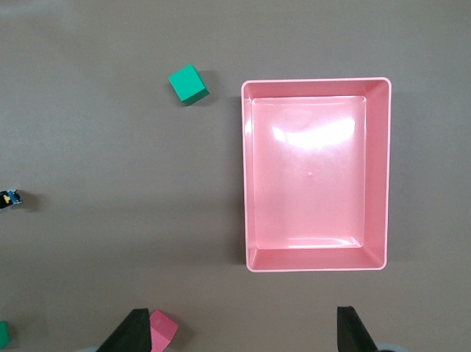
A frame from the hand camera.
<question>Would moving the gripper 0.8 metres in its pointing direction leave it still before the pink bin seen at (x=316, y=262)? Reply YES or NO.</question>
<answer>NO</answer>
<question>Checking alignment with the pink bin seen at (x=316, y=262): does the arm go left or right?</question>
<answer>Right, judging by the image.</answer>
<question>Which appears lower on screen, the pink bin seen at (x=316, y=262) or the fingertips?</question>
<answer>In the image, the fingertips appear lower than the pink bin seen at (x=316, y=262).</answer>
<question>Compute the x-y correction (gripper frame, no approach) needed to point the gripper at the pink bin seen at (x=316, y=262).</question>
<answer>Move 0.109 metres to the right and 0.108 metres down.</answer>
